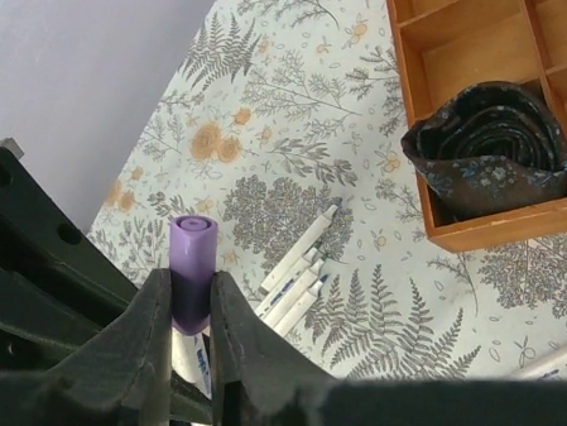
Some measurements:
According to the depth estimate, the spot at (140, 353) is 8.6 cm from the camera.
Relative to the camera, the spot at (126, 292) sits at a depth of 19.3 cm.
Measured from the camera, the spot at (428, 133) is 38.9 cm away.
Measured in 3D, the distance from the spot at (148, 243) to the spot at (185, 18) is 30.7 cm.
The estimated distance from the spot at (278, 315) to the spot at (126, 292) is 30.8 cm.
